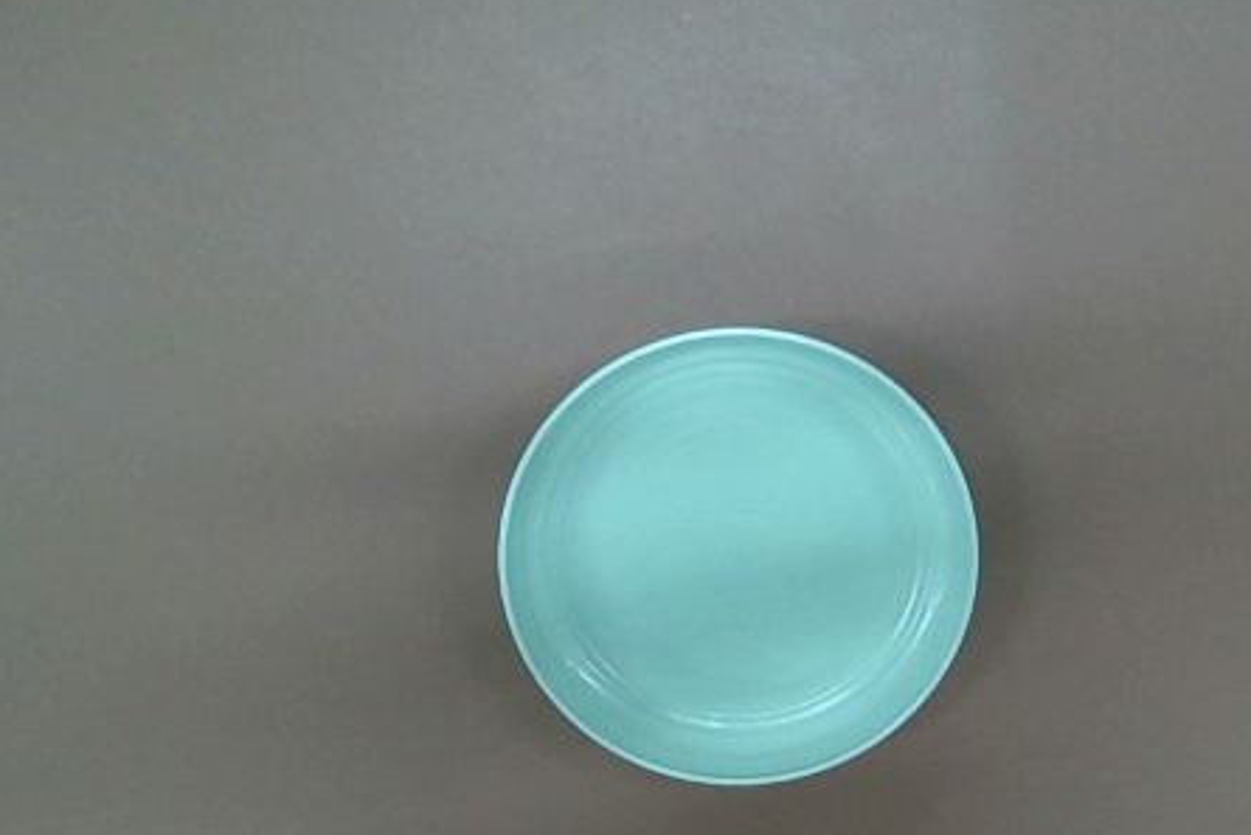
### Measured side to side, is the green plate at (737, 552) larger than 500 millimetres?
no

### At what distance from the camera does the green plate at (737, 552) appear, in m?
0.472 metres

